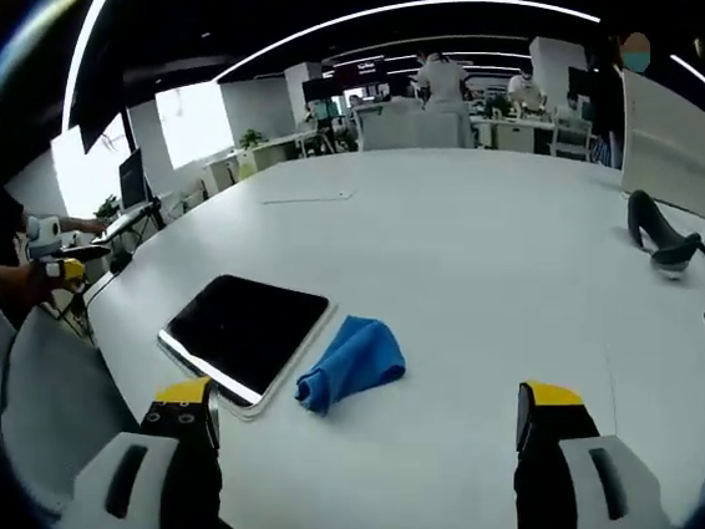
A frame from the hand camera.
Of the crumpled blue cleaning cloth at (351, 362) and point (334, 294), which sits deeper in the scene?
Point (334, 294)
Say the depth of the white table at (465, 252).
340 mm
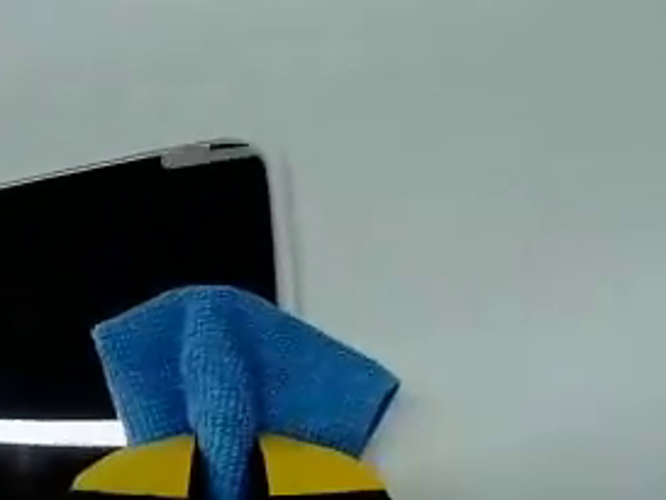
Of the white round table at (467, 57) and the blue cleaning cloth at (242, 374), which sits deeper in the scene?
The white round table
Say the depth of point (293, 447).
105 mm
